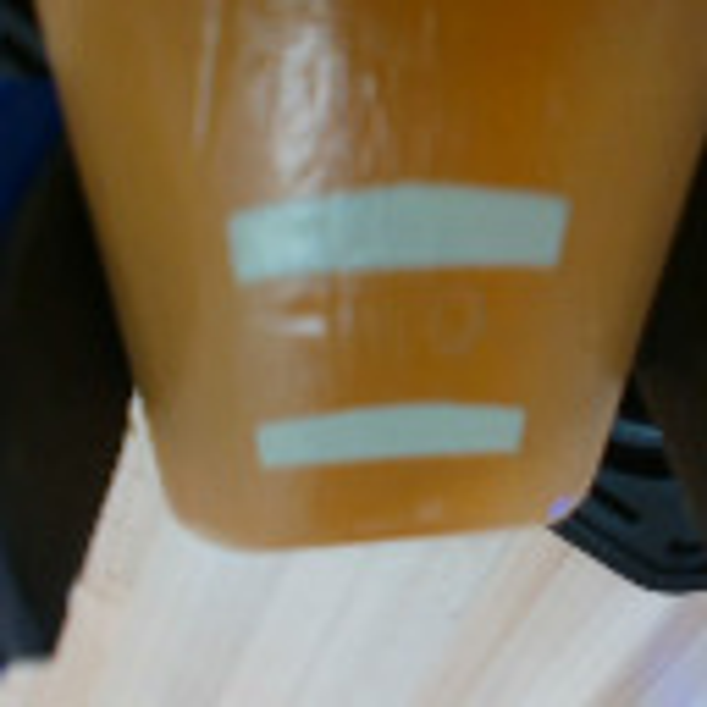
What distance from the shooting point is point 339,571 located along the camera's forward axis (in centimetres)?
37.9

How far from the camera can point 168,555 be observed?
36.9 cm

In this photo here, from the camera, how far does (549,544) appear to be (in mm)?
370

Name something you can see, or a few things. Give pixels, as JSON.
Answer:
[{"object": "bread", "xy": [361, 278]}]

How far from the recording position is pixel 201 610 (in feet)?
1.271

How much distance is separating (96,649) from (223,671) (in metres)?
0.074

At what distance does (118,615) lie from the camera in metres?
0.386

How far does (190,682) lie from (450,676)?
15.8 cm

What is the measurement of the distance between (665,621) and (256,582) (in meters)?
0.238

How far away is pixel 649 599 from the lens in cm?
39.2

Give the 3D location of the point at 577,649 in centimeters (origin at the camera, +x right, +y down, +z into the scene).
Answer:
(13.3, 13.3, 41.0)

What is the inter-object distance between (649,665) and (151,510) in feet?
0.992

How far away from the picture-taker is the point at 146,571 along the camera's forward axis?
0.372m

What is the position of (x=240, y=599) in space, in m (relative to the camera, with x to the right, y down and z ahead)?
(-0.064, 0.105, 0.386)

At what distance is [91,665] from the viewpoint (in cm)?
40.7
